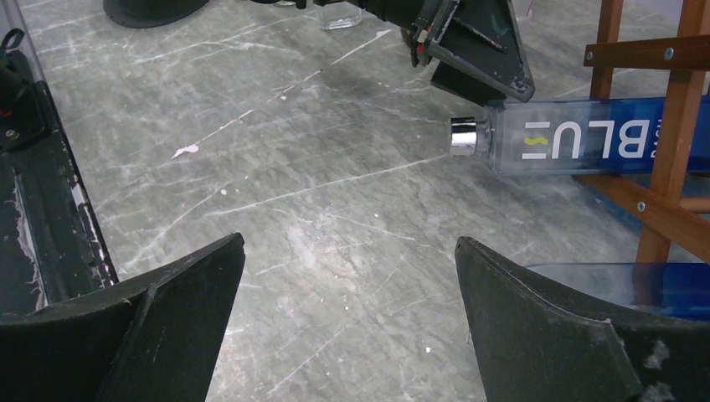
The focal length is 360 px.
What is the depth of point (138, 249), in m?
0.381
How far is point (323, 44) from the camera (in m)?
0.495
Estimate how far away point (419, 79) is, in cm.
45.0
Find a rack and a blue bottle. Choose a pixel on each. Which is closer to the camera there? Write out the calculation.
Rack: pixel (666, 211), depth ≈ 23.8 cm
Blue bottle: pixel (563, 137), depth ≈ 28.5 cm
Compare the depths: 23.8 < 28.5
Closer to the camera: rack
